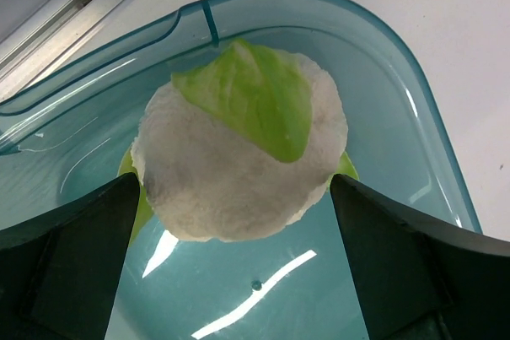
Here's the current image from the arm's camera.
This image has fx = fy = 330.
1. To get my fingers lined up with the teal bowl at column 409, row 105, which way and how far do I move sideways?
124 mm right, roughly.
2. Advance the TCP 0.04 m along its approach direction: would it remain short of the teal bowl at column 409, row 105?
yes
